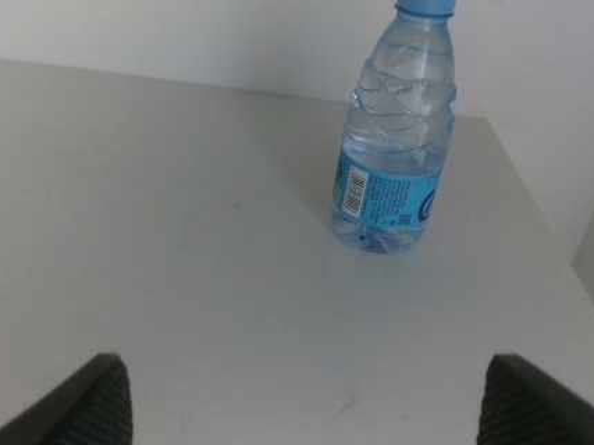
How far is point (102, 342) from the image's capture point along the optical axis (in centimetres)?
32.5

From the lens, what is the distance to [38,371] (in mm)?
303

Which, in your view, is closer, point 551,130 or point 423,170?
point 423,170

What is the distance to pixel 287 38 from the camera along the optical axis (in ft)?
2.013

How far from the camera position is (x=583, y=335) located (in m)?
0.379

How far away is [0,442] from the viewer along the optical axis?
8.1cm

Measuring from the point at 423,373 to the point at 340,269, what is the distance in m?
0.094

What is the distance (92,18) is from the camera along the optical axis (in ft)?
1.973

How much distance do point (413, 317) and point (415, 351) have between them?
0.029 m

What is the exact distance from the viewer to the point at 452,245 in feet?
1.467

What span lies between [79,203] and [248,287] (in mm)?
139

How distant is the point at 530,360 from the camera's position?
356mm

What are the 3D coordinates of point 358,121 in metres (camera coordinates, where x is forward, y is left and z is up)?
(0.385, -0.037, 0.061)

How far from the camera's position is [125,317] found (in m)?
0.342

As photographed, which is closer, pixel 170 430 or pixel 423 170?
pixel 170 430

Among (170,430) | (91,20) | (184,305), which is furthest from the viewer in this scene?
(91,20)

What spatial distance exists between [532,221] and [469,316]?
14.3 cm

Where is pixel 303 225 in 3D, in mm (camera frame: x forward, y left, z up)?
(444, -5, -2)

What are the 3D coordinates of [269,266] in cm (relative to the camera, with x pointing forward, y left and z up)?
(39.9, 1.8, -2.8)

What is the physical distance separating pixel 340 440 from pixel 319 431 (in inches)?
0.41

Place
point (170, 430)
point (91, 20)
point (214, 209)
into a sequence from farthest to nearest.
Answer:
point (91, 20) > point (214, 209) > point (170, 430)

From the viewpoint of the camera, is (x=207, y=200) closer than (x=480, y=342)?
No

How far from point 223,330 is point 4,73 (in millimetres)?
396
